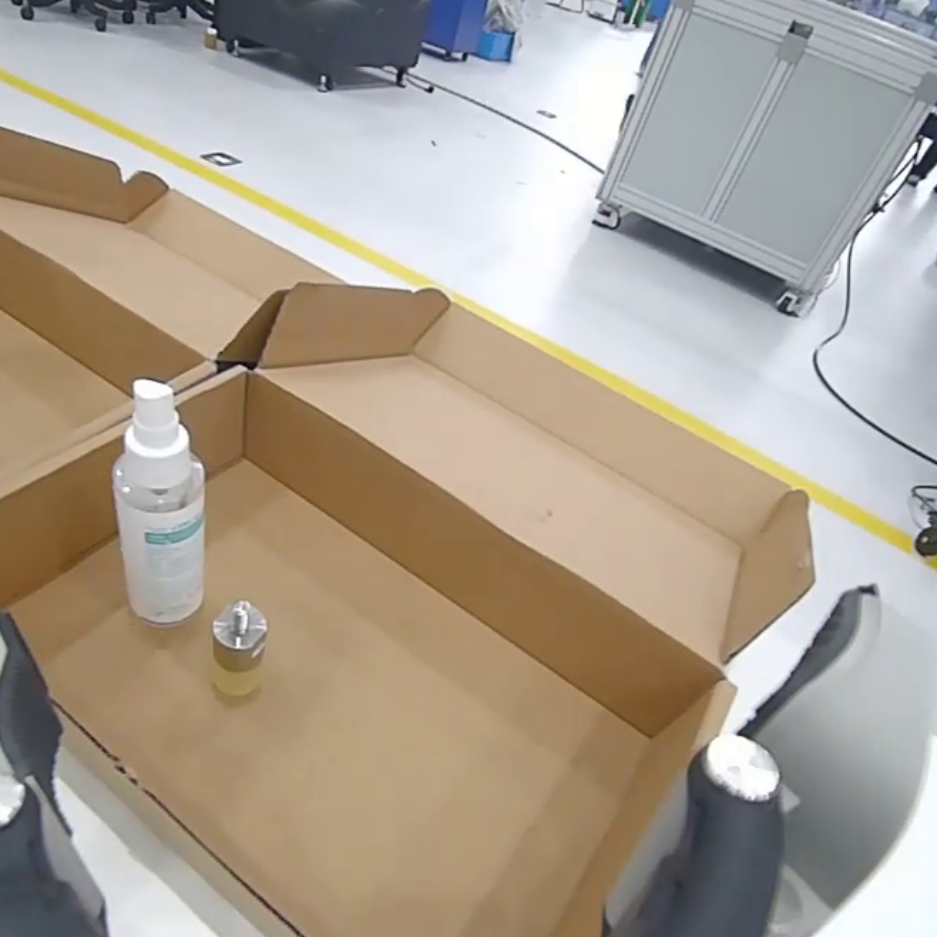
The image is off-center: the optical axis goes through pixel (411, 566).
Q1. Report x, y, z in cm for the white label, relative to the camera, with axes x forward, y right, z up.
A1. (31.9, -11.1, 1.1)

